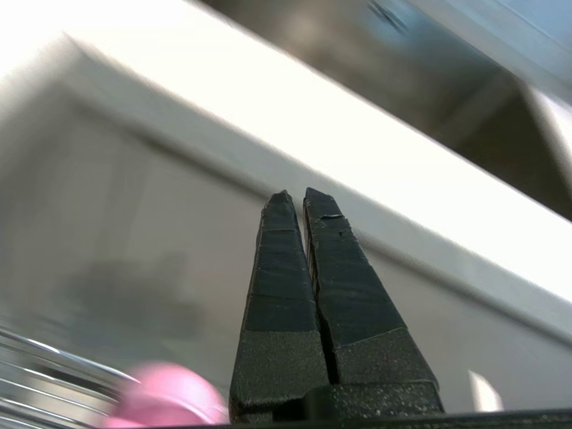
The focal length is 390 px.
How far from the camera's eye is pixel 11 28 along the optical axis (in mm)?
238

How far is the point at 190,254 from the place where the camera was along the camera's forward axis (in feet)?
1.289

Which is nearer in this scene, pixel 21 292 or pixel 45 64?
pixel 45 64

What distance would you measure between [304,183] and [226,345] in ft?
1.000

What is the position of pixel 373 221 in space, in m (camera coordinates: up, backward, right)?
(-0.005, -0.313, 0.069)

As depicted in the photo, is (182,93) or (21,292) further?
(21,292)

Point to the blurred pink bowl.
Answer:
(164,397)

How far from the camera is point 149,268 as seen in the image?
41.8 cm

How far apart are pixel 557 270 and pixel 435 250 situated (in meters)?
0.164

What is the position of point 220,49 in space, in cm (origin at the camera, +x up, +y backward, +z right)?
(14.2, -33.3, -5.7)

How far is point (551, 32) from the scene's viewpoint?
2.710 feet

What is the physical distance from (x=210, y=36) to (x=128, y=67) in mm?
95

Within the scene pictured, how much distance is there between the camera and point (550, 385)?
18.59 inches

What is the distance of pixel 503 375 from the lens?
0.470 meters

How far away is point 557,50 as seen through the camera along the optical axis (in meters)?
0.848

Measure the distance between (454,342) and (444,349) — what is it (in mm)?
18

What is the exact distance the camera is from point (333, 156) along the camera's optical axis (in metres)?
0.325
